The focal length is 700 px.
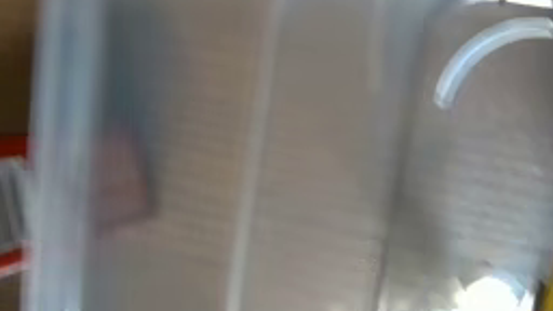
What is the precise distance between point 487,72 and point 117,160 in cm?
10.4

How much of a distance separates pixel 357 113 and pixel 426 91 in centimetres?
1.8

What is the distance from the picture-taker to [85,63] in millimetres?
204

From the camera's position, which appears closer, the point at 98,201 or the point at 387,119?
the point at 387,119

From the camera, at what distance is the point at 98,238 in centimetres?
21.1

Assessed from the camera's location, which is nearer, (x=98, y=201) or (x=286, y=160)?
(x=286, y=160)

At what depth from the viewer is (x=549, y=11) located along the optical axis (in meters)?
0.15

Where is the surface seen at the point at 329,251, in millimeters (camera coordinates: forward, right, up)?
(178, 14, -24)

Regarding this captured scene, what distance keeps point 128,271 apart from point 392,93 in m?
0.09

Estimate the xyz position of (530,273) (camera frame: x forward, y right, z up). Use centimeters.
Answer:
(15.4, 5.9, -2.7)

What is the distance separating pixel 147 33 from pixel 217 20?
2.1 cm

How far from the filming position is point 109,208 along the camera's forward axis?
0.682 feet

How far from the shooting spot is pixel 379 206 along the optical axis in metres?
0.17

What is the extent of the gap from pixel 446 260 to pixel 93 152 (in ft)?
0.34

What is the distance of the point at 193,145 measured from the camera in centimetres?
19.3

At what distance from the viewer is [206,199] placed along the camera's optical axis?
19.3cm

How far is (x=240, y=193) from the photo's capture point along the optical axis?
0.617 ft

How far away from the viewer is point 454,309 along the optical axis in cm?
16.4

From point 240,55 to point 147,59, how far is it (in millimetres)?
27

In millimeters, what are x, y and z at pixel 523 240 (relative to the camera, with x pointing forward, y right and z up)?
(155, 57, -20)
